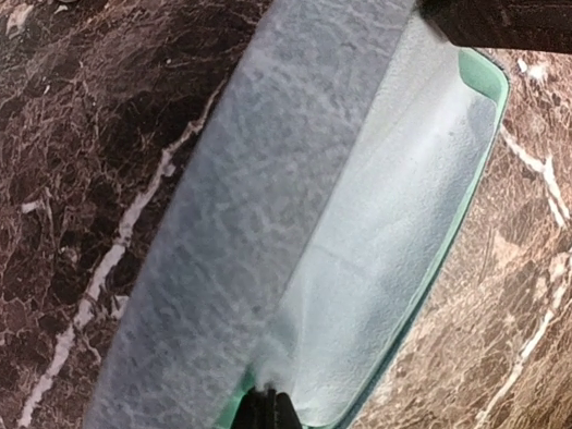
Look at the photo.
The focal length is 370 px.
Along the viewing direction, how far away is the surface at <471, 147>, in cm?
The surface at <471, 147> sits about 12.2 cm away.
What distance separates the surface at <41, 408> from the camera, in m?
Somewhere near 0.123 m.
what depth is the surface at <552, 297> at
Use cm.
I'd say 13.6 cm.
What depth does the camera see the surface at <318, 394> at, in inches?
Somewhere near 4.8 in.
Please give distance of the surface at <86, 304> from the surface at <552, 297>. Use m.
Just about 0.194 m.
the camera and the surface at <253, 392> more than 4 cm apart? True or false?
True.
